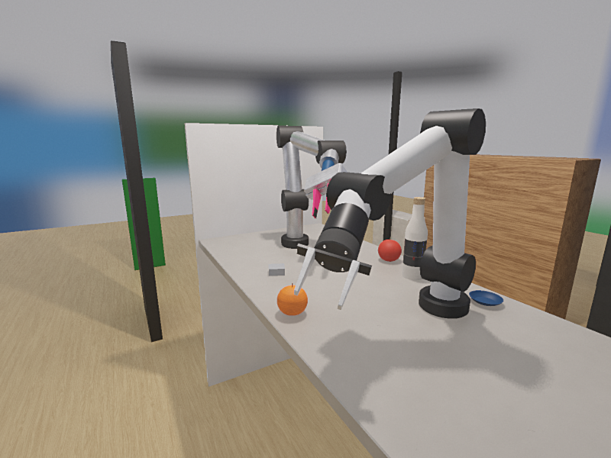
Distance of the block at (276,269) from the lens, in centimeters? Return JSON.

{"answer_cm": 96.4}

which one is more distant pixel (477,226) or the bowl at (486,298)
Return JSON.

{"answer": "pixel (477,226)"}

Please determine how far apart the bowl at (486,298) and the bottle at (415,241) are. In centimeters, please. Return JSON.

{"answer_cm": 22.0}

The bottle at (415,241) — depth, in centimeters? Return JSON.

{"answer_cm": 91.0}

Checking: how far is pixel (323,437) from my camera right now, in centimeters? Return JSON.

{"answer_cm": 123.8}

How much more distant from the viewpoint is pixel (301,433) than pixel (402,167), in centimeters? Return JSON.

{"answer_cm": 64.3}

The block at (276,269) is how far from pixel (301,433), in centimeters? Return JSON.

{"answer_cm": 72.3}

